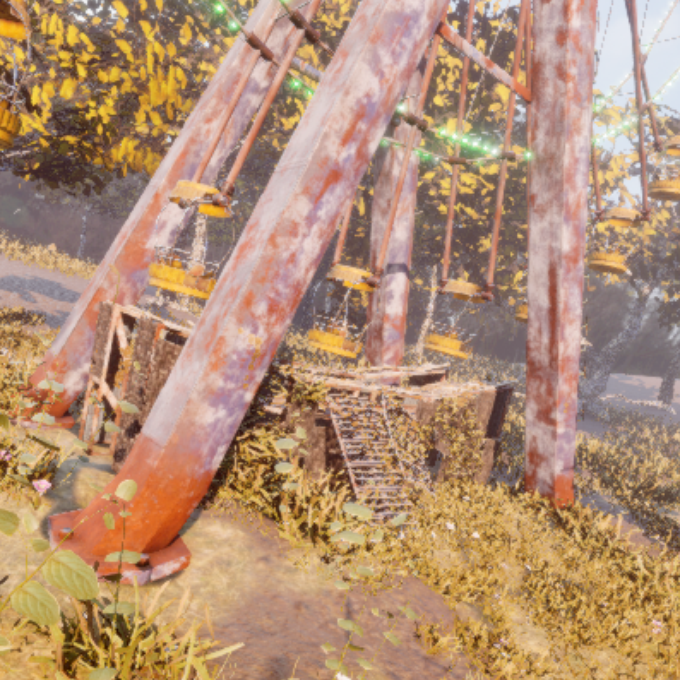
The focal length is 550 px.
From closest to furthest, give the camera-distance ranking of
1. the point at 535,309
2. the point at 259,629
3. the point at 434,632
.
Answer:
the point at 259,629 → the point at 434,632 → the point at 535,309

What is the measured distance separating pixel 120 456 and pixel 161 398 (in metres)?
2.90

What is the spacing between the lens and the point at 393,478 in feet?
47.3

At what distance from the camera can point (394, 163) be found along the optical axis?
21.6m

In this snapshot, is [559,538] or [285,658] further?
[559,538]

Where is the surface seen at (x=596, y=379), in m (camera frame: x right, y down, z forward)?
(27.21, 4.63, 62.23)

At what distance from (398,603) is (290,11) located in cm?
1320

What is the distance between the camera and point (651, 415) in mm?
66816

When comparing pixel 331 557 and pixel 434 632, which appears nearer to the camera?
pixel 434 632

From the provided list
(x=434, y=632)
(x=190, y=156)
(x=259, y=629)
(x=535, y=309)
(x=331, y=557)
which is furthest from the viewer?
(x=535, y=309)

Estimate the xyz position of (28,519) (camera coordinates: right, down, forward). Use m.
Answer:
(-3.16, 1.82, 5.08)

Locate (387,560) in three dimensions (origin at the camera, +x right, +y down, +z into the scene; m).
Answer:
(0.95, 4.58, 11.07)

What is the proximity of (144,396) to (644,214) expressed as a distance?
78.2ft

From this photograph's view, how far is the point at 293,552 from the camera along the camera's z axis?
10.8 metres

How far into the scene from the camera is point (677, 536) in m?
20.0

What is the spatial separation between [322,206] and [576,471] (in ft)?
72.9

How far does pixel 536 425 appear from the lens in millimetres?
18692

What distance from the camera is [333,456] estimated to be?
51.2ft

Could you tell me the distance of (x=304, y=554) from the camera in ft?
35.4

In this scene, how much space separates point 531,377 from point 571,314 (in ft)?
7.64

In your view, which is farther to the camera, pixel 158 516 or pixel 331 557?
pixel 331 557

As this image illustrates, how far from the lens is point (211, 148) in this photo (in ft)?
48.5

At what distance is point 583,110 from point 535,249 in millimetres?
3803
